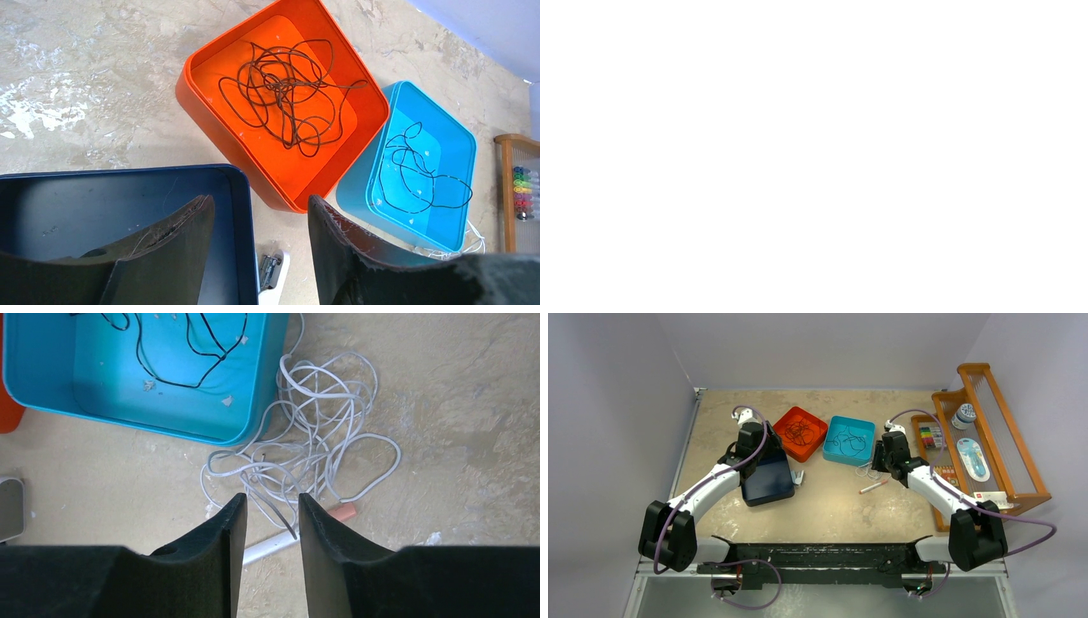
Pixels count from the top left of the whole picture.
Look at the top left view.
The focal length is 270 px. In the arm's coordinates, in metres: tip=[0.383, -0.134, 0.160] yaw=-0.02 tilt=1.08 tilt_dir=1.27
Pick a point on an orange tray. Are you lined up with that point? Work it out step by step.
Orange tray: at (217, 127)
Going straight down, the gripper lands at: (200, 203)
Gap right in the image ≈ 0.003 m
Gap up in the image ≈ 0.069 m
Image right, in the arm's axes = (cos(yaw), sin(yaw)) = (cos(-0.02), sin(-0.02)) = (1.000, -0.020)
Image up, in the arm's axes = (-sin(yaw), cos(yaw)) = (0.020, 1.000)
Move = gap right × image right + gap up × image up = 0.003 × (1.000, -0.020) + 0.069 × (0.020, 1.000) = (0.004, 0.069) m
New position = tip + move = (0.383, -0.134) + (0.004, 0.069) = (0.387, -0.065) m
Distance to move = √(0.004² + 0.069²) = 0.069 m
Lined up (within 0.02 m)? 0.069 ≥ 0.02, so no
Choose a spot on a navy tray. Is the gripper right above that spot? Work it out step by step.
Navy tray: at (95, 210)
Going straight down, the gripper lands at: (200, 203)
Gap right in the image ≈ -0.089 m
Gap up in the image ≈ -0.007 m
Image right, in the arm's axes = (cos(yaw), sin(yaw)) = (cos(-0.02), sin(-0.02)) = (1.000, -0.020)
Image up, in the arm's axes = (-sin(yaw), cos(yaw)) = (0.020, 1.000)
Move = gap right × image right + gap up × image up = -0.089 × (1.000, -0.020) + (-0.007) × (0.020, 1.000) = (-0.089, -0.005) m
New position = tip + move = (0.383, -0.134) + (-0.089, -0.005) = (0.294, -0.139) m
Distance to move = √((-0.089)² + (-0.005)²) = 0.089 m
Lined up (within 0.02 m)? 0.089 ≥ 0.02, so no
